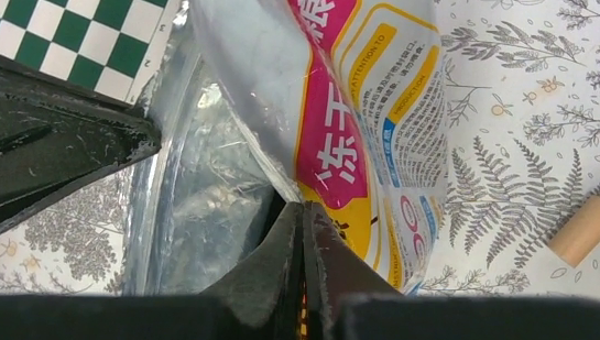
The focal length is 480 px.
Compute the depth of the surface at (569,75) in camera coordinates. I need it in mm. 359 mm or so.
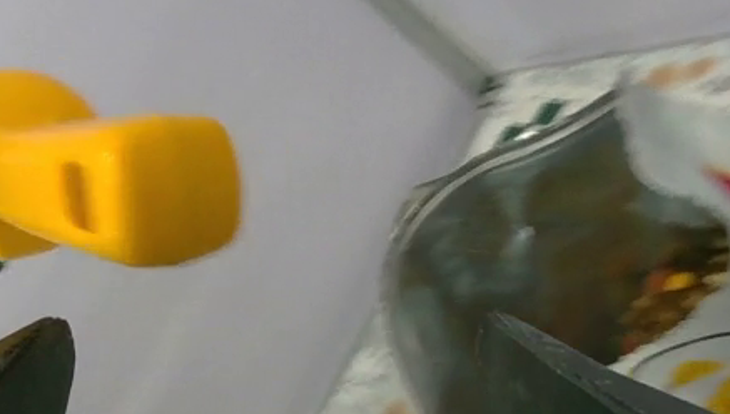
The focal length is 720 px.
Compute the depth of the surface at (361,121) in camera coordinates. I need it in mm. 985 mm or so.
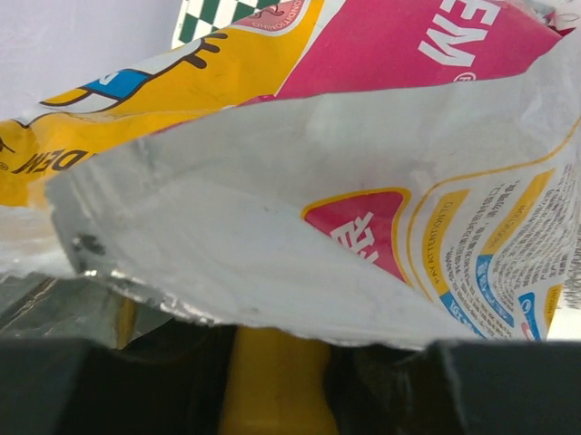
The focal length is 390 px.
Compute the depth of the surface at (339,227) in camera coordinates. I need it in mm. 107 mm or so.
